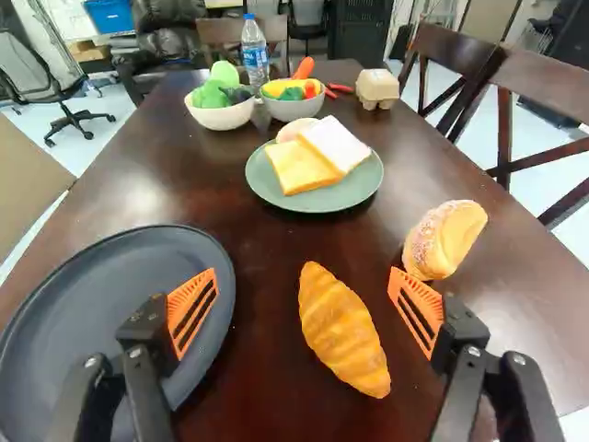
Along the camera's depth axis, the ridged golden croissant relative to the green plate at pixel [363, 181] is closer.
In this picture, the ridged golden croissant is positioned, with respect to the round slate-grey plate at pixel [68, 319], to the right.
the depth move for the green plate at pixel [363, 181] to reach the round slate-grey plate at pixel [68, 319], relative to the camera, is closer
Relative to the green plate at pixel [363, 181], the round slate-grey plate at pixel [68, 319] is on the left in the image.
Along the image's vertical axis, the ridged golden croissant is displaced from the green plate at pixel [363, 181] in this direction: down.
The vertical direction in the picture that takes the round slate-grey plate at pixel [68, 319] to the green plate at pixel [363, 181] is up.
